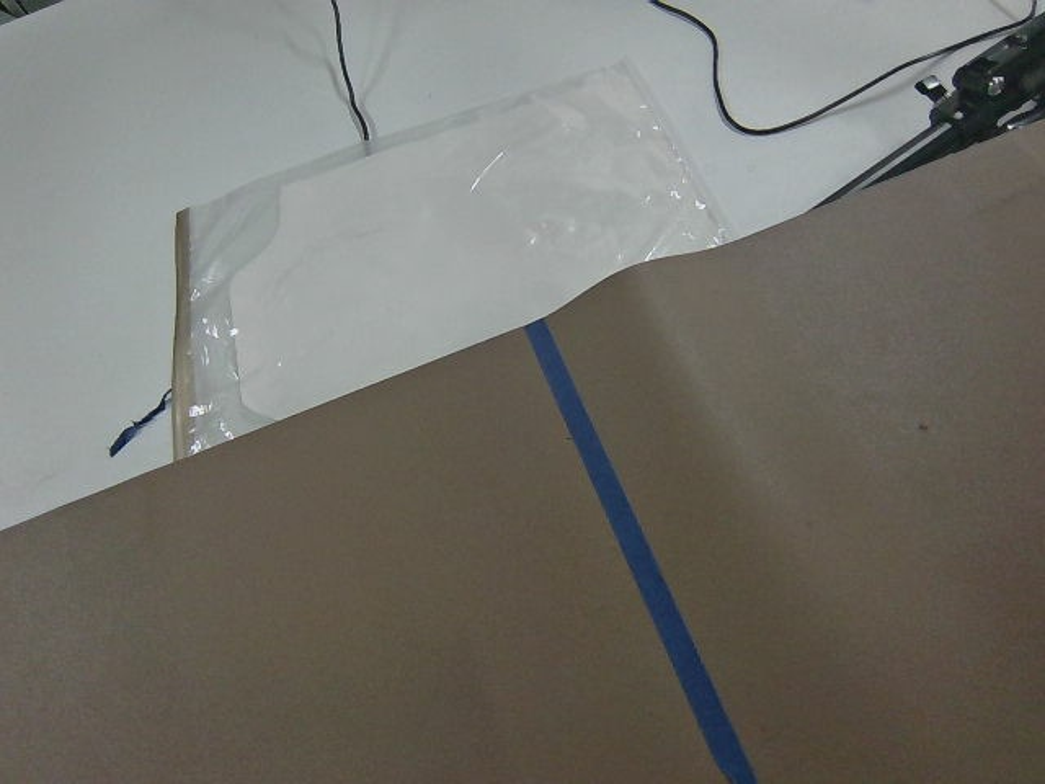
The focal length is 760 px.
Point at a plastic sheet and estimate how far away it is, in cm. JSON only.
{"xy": [389, 253], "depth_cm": 53.4}
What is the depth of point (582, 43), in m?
0.61
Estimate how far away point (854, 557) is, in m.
0.28
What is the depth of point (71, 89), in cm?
70.9
